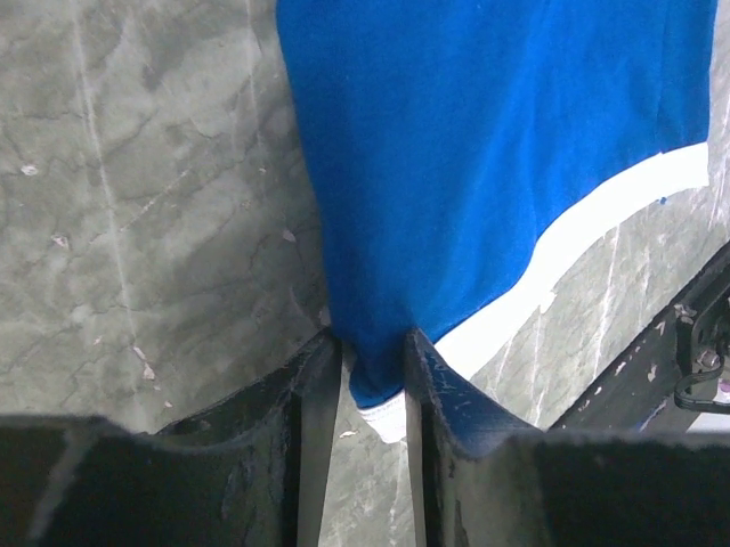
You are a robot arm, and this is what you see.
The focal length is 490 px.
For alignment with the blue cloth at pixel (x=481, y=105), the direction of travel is right.
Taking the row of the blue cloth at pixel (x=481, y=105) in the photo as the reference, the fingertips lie below it.
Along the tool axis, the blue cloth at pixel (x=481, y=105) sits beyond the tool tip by 0.05 metres.
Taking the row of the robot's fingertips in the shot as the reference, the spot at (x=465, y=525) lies below it.
